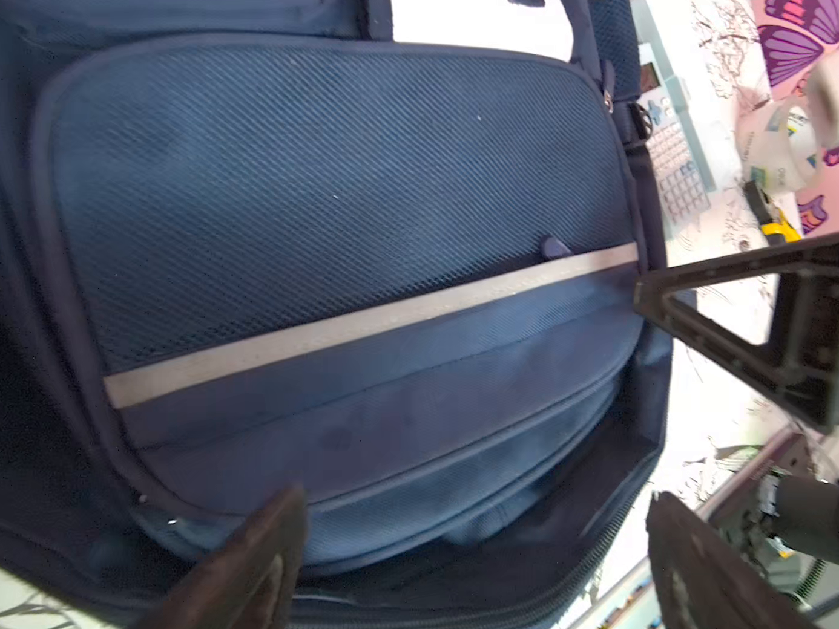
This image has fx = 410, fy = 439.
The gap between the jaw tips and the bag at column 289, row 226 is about 10.4 centimetres.
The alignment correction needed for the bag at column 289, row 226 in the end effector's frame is 6.2 centimetres left and 4.1 centimetres up.
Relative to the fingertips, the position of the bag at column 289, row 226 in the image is higher.
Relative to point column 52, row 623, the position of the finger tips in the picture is higher.
